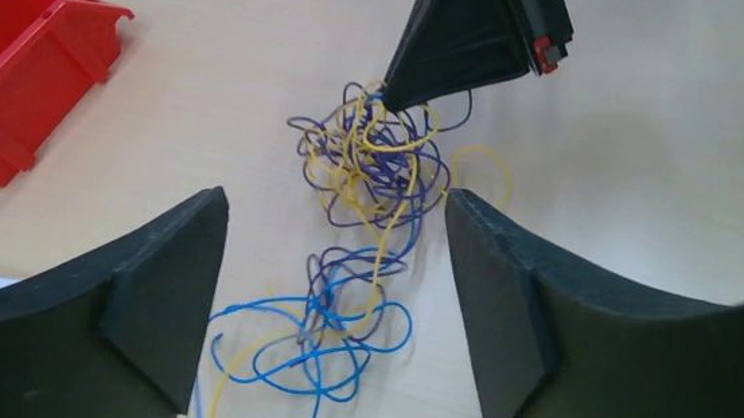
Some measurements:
1. How far left or right of the fingertips is the red bin located at (16, 46) in millimeters? Digits only. Use signs: + is left.
229
2. How far ahead of your fingertips is the red bin located at (16, 46), counting only the way the gripper faces in millimeters? Digits only.
198
